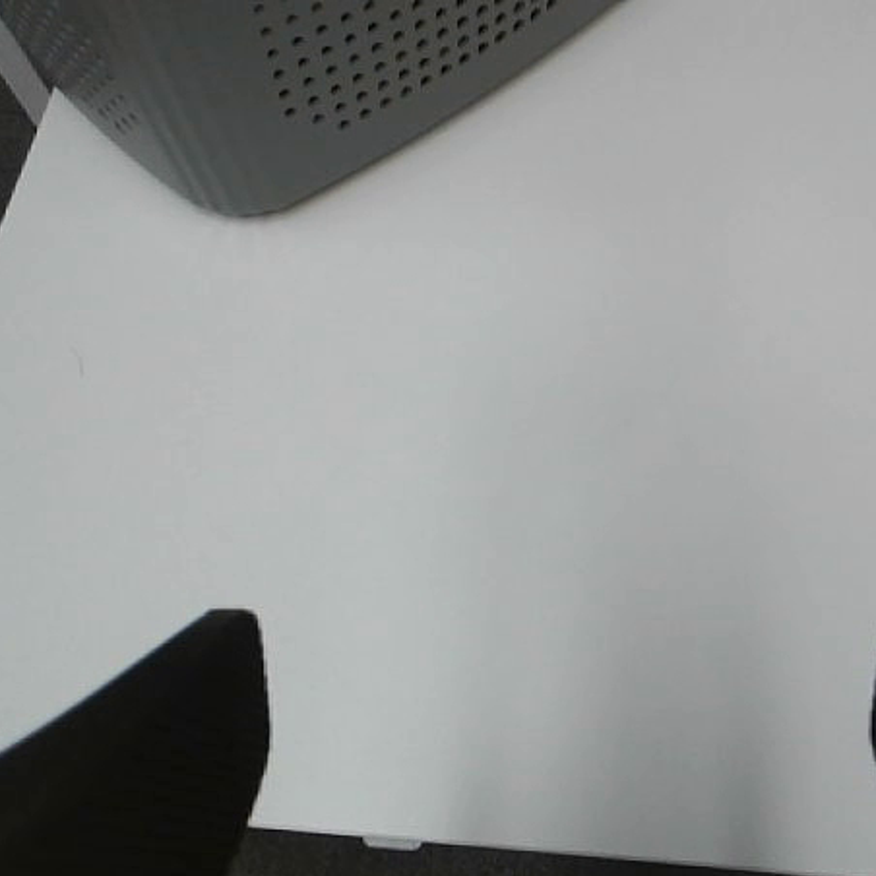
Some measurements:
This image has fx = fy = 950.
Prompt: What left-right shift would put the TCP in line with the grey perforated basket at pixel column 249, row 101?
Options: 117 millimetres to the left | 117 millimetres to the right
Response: 117 millimetres to the left

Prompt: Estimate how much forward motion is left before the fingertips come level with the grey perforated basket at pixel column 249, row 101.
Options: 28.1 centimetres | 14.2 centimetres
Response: 28.1 centimetres

